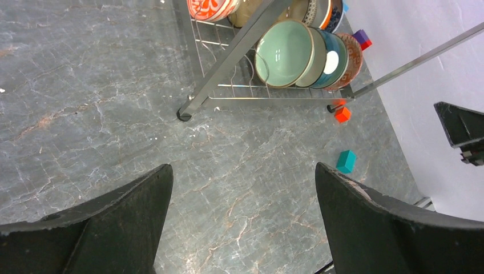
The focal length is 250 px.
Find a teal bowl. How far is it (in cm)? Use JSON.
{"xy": [285, 51], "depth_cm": 45.6}
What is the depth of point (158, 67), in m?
0.408
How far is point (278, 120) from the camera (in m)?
0.512
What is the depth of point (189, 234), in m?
0.352
